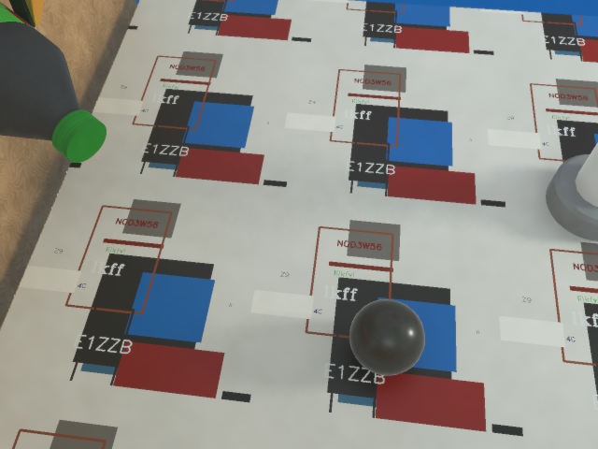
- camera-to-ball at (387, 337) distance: 485 mm
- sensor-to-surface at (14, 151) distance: 605 mm
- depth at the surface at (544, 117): 697 mm
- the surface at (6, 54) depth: 335 mm
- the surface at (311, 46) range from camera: 772 mm
